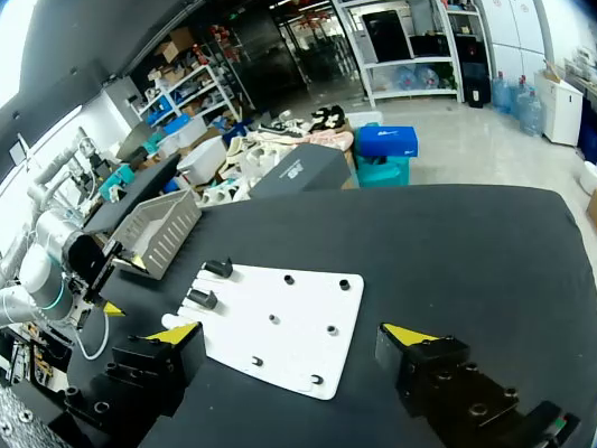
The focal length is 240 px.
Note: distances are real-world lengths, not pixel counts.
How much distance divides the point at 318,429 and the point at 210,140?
2150 millimetres

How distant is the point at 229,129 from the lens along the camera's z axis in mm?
3281

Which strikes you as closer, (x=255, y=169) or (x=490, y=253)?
(x=490, y=253)

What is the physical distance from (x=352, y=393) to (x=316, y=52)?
14.197 feet

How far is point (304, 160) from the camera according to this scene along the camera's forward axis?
0.842 metres

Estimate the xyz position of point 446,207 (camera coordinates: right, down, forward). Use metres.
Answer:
(0.231, -0.029, 0.318)

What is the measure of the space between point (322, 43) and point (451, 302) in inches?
165.23

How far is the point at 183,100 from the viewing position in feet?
11.382

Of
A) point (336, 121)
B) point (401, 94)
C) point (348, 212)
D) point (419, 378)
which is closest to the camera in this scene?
point (419, 378)

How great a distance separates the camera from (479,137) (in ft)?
5.110

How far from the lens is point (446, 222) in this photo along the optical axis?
0.300 meters

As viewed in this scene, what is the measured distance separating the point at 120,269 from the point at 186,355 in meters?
0.753

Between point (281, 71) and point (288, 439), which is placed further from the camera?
point (281, 71)

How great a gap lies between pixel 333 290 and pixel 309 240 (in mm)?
111

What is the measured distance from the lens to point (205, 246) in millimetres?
483

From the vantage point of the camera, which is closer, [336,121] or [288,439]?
[288,439]

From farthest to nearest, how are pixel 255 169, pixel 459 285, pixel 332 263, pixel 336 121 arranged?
pixel 336 121 > pixel 255 169 > pixel 332 263 > pixel 459 285

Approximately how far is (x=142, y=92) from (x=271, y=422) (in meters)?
5.894

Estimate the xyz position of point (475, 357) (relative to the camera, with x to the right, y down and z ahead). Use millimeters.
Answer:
(189, 136, 166)

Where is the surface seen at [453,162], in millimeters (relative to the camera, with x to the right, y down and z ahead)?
(1170, -482, 1476)

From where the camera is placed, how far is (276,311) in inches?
11.69

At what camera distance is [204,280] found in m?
0.395

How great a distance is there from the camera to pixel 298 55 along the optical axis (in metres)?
3.340
